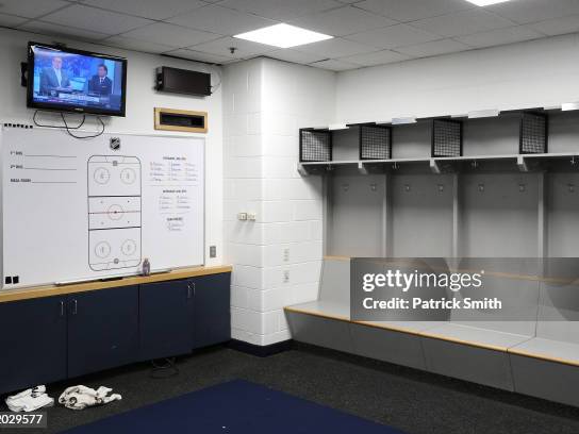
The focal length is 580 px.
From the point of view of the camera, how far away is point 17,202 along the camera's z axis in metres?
4.28

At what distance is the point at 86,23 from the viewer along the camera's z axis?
415cm

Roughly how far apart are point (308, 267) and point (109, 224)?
198 centimetres

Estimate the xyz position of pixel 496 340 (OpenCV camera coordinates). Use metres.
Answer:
(1.53, 0.92, 4.28)

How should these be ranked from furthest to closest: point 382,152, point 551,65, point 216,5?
point 382,152, point 551,65, point 216,5

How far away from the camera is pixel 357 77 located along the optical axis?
5716 mm

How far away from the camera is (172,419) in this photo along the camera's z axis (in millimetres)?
3639

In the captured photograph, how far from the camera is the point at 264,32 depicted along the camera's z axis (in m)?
4.41

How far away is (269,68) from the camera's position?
5274 mm

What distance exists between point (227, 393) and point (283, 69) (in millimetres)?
2936

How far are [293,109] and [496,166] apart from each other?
6.35ft

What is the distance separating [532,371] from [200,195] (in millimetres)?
3175

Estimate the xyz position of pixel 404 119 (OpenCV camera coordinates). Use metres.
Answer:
(0.96, -0.81, 4.81)

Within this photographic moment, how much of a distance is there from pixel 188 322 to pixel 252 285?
26.4 inches

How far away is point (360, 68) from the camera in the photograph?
18.6ft

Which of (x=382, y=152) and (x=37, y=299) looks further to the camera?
(x=382, y=152)

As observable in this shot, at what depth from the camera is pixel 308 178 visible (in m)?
5.71

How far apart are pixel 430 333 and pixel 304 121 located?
235cm

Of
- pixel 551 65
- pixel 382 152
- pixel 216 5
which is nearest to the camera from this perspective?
pixel 216 5

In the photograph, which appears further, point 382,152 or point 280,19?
point 382,152

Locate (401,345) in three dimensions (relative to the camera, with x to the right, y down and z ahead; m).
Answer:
(0.92, 1.05, 4.72)

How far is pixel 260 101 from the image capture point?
5.27 m

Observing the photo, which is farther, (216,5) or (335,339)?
(335,339)
